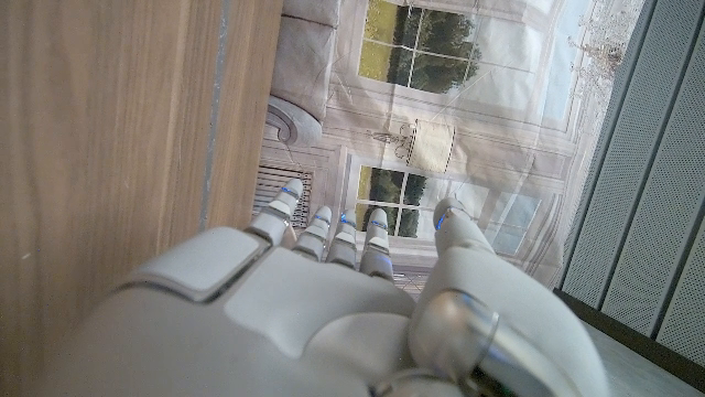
Q: Guess how far point (557, 122) is from the lens. No need to be exact.
A: roughly 623 mm
Q: From this vantage point, how far off is point (184, 104)? No need to be exact.
A: roughly 242 mm
Q: Camera-to-point (65, 141) range? No need to be exact.
A: roughly 139 mm
Q: Okay, point (555, 120) versus point (107, 44): which one's closer to the camera?
A: point (107, 44)
Q: Where along the depth axis is point (544, 57), counting from the camera? No need to be exact.
A: roughly 577 mm
Q: From this vantage point, how far off is point (642, 76)? No need to be exact.
A: roughly 1201 mm
Q: Distance of point (107, 44) relative to point (555, 120)? No need to be exact.
A: roughly 815 mm
